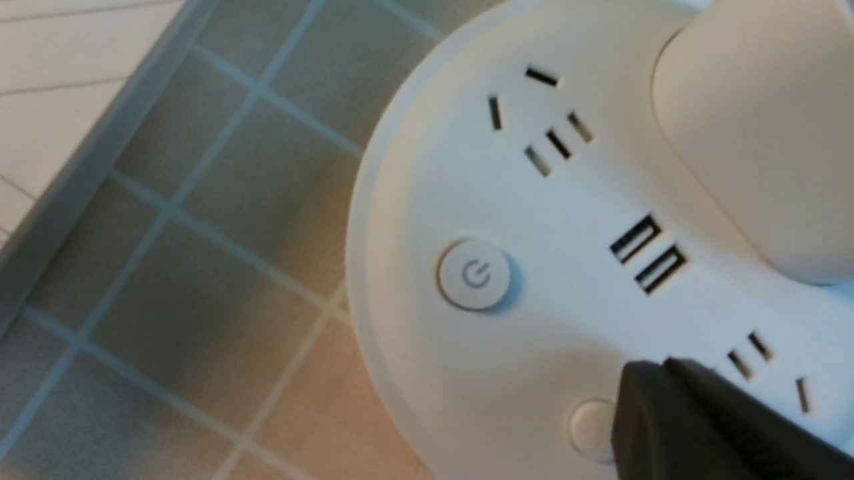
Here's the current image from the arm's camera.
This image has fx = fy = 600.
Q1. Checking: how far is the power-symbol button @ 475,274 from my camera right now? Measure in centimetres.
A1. ~13 cm.

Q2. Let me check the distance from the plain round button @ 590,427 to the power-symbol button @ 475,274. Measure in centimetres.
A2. ~4 cm.

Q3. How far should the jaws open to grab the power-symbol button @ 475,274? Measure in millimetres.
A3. ~15 mm.

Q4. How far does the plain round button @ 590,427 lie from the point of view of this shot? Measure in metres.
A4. ~0.13 m.

